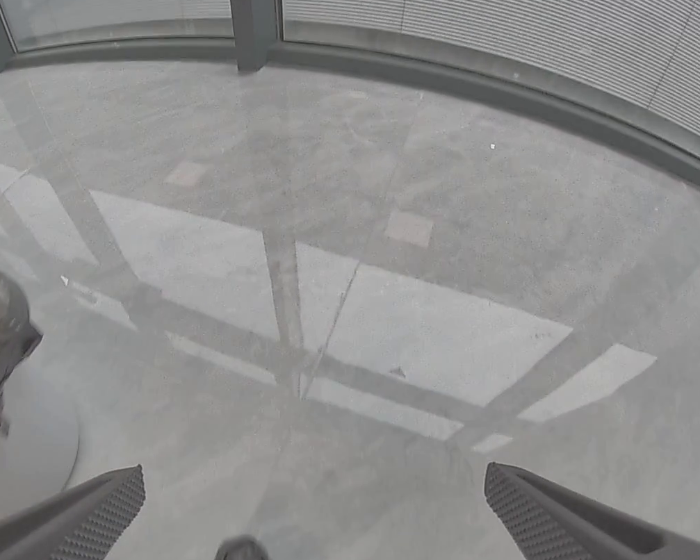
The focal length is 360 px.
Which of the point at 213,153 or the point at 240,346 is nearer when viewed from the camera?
the point at 240,346

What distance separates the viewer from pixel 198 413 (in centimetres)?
36.6

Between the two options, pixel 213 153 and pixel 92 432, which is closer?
pixel 92 432

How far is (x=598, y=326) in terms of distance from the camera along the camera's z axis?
0.488 m

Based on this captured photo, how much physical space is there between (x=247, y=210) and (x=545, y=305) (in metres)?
0.482

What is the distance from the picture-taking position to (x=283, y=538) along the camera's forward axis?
0.980 feet

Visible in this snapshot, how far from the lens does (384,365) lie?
42.7 cm

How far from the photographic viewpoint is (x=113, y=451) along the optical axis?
1.063 feet

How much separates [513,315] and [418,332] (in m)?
0.144

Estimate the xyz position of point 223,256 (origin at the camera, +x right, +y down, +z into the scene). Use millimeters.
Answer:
(-184, -36, 509)

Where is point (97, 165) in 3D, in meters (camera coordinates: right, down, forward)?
(-0.527, -0.250, 0.637)

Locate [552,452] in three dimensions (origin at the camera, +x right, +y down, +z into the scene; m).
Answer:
(0.242, 0.198, 0.372)

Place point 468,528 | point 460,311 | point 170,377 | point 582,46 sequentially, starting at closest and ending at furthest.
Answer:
point 468,528 < point 170,377 < point 460,311 < point 582,46

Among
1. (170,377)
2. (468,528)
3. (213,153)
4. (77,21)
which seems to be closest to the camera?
(468,528)

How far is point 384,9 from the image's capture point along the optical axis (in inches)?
33.65

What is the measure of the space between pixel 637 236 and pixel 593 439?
0.466 m

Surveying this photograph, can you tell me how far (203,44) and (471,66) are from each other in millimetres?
822

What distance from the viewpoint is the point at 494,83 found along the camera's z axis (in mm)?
884

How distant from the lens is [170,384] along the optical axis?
15.07 inches

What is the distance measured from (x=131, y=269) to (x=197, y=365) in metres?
0.203

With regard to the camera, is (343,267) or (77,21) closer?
(343,267)

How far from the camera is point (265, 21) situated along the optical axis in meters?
0.883

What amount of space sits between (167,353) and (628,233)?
835 millimetres
